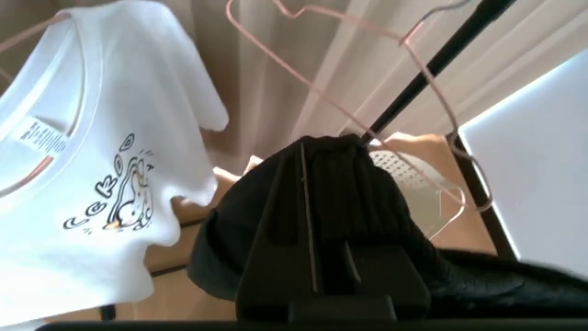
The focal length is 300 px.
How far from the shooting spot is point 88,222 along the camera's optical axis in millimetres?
455

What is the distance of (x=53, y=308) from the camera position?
0.45 m

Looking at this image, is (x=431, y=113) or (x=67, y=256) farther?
(x=431, y=113)

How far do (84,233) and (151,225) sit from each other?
0.558 feet

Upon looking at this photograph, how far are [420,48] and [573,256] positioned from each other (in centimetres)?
110.4

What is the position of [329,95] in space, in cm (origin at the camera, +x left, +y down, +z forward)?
(-12.3, -22.8, 100.0)

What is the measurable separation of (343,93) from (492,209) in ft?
3.61

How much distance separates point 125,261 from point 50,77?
553 millimetres

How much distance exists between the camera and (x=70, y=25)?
263 millimetres

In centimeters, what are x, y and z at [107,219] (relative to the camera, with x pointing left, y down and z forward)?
(30.1, 9.1, 48.7)

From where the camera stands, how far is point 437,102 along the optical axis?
124.4 cm

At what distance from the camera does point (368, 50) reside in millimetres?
778

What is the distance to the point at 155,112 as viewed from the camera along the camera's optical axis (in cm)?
46.3

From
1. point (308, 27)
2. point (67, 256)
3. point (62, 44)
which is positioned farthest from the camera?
point (308, 27)

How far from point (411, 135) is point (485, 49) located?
74.9cm

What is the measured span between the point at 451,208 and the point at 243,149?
81.5cm

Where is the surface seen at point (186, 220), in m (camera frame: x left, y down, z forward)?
(0.451, 0.239, 1.274)

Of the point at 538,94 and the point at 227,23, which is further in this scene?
the point at 538,94

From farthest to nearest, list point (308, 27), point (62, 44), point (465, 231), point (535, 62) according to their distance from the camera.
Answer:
point (465, 231) → point (535, 62) → point (308, 27) → point (62, 44)

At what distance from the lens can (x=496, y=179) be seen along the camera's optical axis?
146.1 cm

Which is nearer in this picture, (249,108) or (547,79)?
(249,108)

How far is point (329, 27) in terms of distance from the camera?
1.955 feet

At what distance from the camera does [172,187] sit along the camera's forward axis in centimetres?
75.9
